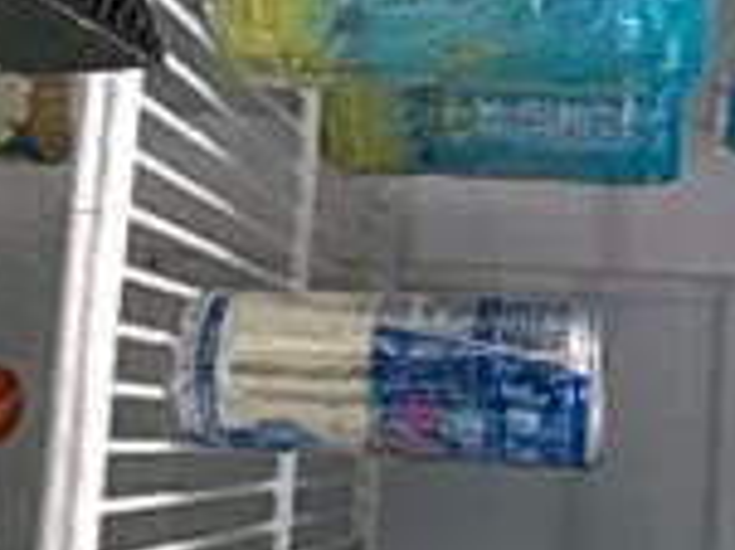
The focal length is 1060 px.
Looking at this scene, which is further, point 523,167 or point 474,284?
point 474,284

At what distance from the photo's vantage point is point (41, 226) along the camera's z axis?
0.68 metres

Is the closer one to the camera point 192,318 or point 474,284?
point 192,318

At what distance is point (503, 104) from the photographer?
46.0cm

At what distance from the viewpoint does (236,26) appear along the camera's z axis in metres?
0.36

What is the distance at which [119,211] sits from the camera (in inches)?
12.12

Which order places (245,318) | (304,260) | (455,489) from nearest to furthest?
(245,318) < (304,260) < (455,489)

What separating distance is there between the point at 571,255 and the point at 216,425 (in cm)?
32.0

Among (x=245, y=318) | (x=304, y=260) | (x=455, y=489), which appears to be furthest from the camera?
(x=455, y=489)

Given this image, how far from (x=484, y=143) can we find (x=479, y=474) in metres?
0.23

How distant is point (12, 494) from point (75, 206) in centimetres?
40.7

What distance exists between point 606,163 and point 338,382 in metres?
0.19

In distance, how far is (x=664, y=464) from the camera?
590 millimetres

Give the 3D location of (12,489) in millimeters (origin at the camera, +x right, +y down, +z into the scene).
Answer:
(-208, 129, 661)

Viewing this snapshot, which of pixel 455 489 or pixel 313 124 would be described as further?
pixel 455 489

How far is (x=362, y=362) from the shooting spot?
12.95 inches

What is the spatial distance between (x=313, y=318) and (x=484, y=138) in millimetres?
162

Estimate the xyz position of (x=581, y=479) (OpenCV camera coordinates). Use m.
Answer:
(0.125, 0.119, 0.600)

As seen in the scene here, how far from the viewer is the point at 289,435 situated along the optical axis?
1.106ft

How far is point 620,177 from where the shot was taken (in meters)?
0.47

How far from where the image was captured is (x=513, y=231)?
620 millimetres

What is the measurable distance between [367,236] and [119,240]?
0.32 metres

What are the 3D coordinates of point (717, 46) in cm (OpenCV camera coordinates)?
(11.6, -7.6, 34.2)
